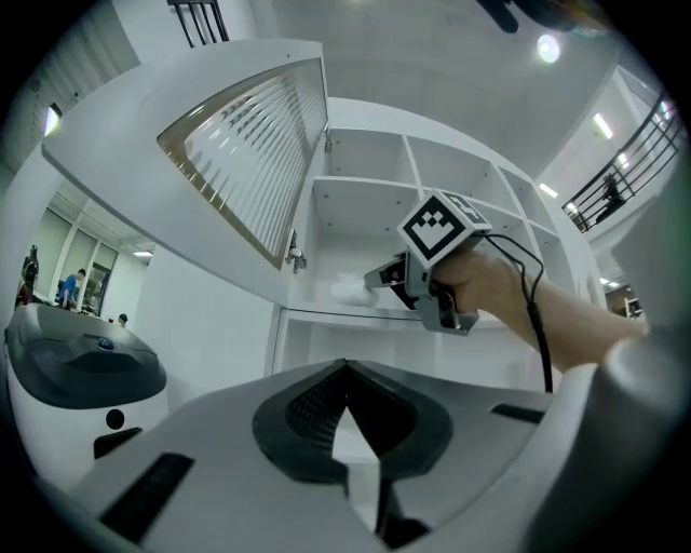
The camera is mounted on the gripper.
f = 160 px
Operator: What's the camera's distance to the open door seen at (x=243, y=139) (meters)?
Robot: It's roughly 0.119 meters from the lens.
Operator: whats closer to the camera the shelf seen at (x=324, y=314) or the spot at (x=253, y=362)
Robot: I'd say the shelf seen at (x=324, y=314).
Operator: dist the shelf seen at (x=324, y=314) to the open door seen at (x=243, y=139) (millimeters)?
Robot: 261 millimeters or so.
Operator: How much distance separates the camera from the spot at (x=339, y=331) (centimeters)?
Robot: That's 49.6 centimeters.
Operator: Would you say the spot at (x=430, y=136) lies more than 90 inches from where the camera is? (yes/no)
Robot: No.
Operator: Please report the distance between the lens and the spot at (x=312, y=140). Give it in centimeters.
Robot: It's roughly 32.8 centimeters from the lens.
